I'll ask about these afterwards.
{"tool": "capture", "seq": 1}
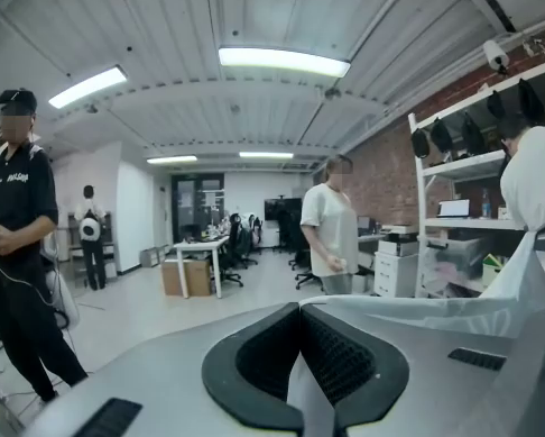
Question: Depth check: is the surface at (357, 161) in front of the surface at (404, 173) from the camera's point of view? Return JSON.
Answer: {"estimate": false}

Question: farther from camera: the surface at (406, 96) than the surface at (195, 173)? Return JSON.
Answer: {"estimate": false}

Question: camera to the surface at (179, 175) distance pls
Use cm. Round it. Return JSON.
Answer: {"estimate_cm": 492}

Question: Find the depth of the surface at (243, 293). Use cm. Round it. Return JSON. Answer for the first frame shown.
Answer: {"estimate_cm": 228}

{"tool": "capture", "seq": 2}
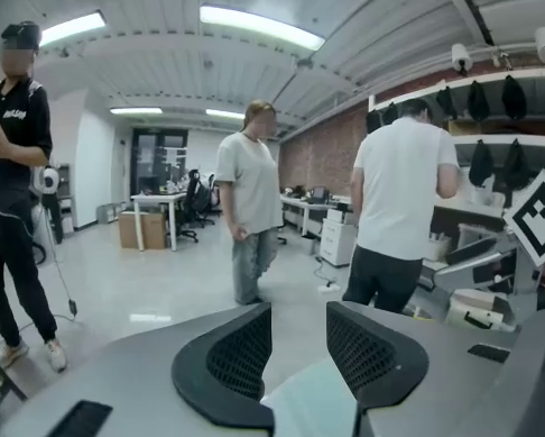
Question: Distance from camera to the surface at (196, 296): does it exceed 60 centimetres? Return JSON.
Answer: {"estimate": true}

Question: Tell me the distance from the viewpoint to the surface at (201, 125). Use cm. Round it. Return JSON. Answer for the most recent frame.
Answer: {"estimate_cm": 432}

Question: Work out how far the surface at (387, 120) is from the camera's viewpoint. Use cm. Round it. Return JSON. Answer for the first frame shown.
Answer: {"estimate_cm": 193}

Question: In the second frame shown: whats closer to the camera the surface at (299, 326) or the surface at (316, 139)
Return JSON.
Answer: {"estimate": "surface at (299, 326)"}

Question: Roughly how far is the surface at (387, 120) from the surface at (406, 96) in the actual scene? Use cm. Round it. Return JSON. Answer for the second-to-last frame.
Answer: {"estimate_cm": 47}

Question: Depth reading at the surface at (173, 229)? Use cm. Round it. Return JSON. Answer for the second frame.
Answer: {"estimate_cm": 216}

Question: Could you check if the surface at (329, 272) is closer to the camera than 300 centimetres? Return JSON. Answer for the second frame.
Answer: {"estimate": true}

